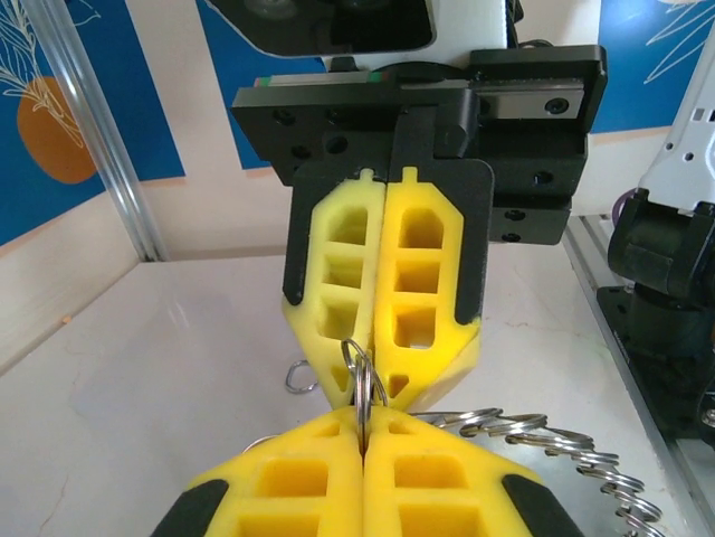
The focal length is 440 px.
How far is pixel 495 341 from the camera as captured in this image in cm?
45.5

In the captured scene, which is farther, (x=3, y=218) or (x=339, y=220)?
(x=3, y=218)

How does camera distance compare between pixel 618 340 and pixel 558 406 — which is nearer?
pixel 558 406

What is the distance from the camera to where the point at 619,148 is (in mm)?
617

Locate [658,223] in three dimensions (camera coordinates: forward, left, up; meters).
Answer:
(0.334, -0.231, 0.034)

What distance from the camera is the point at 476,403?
0.39m

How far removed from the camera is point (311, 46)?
0.10 m

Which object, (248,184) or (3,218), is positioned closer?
(3,218)

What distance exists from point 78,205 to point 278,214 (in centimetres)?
32.5

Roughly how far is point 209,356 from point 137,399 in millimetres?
86

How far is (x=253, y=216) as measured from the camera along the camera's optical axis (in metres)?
0.79

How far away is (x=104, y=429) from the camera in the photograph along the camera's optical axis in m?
0.44

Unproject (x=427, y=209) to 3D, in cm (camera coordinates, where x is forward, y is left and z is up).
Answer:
(10.7, -1.7, 1.4)

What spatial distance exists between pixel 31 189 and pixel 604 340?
2.545 feet

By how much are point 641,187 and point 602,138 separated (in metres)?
0.32

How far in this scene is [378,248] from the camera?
110 mm

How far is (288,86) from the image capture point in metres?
0.12
